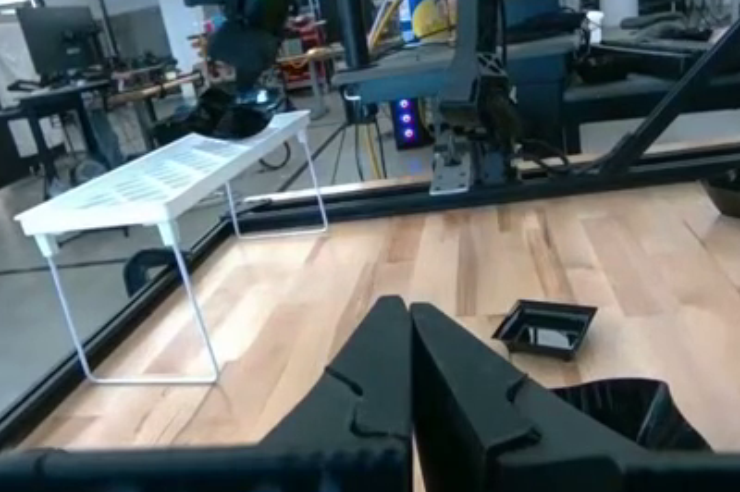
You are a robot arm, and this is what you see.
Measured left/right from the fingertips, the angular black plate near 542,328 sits 11.8 cm to the right.
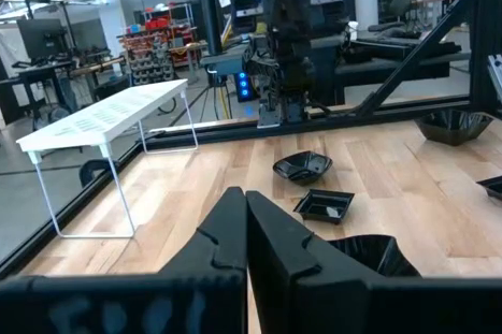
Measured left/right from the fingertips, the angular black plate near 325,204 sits 12.2 cm to the right.
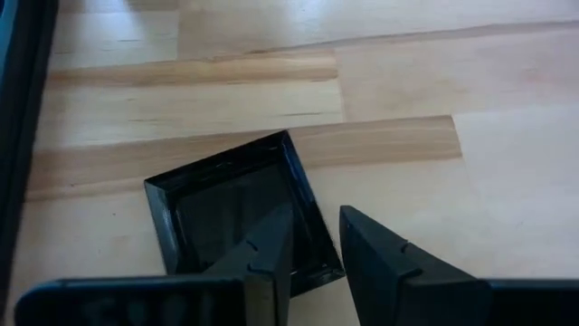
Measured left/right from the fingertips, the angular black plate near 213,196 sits 4.3 cm to the left.
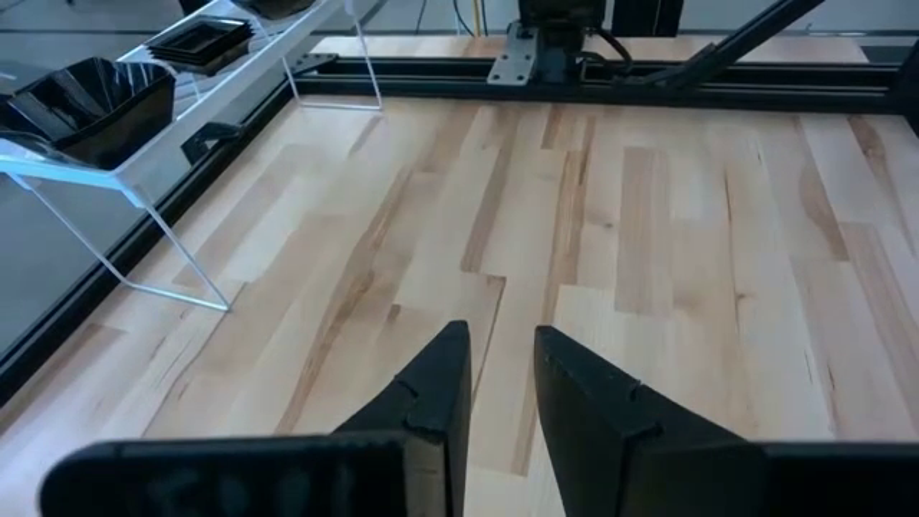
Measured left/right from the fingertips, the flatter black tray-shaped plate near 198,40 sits 23.9 cm to the left.
